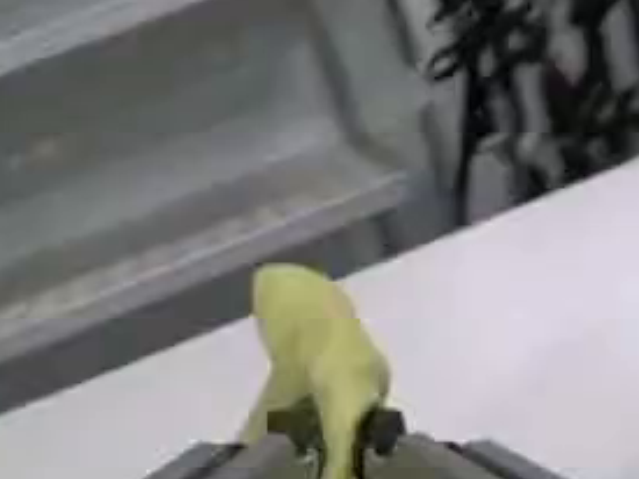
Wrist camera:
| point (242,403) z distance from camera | 52 cm |
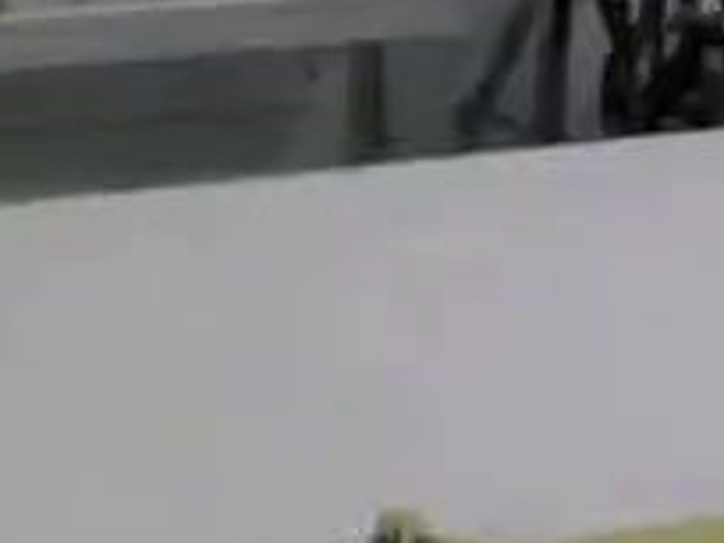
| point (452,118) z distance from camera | 138 cm |
